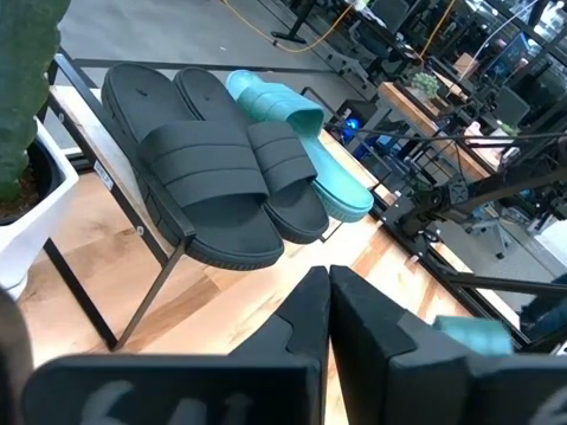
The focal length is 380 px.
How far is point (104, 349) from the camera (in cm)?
35.7
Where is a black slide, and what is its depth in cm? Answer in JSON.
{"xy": [187, 153], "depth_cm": 29.0}
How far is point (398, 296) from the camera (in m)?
0.709
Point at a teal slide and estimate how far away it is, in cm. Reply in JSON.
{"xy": [271, 103], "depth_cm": 44.1}
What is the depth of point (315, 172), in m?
0.396
